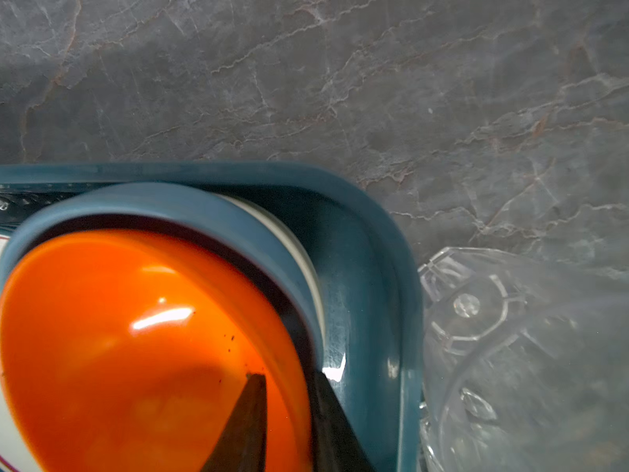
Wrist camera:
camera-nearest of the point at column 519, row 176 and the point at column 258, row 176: point at column 258, row 176
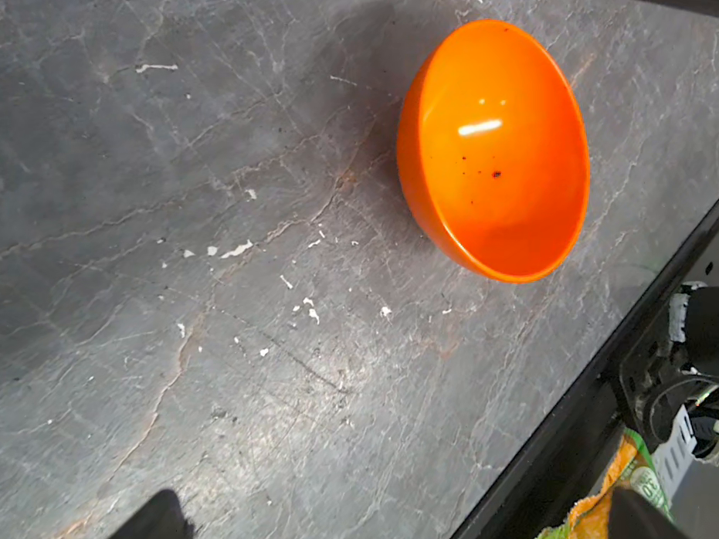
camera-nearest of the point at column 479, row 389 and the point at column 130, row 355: point at column 130, row 355
